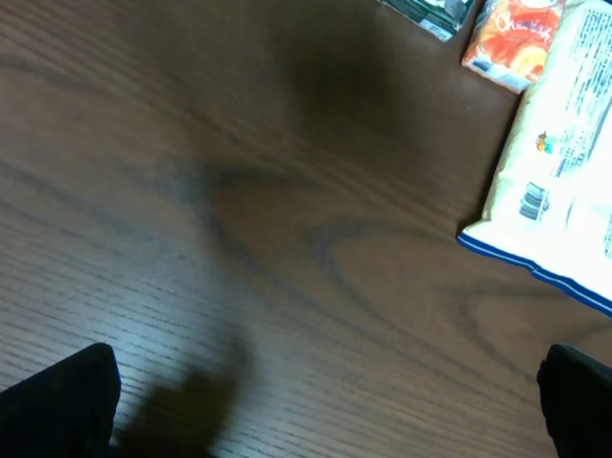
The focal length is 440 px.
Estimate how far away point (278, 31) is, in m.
0.29
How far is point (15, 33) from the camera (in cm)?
25.1
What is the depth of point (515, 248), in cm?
29.7
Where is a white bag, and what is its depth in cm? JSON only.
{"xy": [578, 201], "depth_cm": 29.5}
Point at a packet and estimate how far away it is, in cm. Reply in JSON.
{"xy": [518, 20], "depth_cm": 30.1}
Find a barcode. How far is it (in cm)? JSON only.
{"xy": [533, 202], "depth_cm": 29.5}
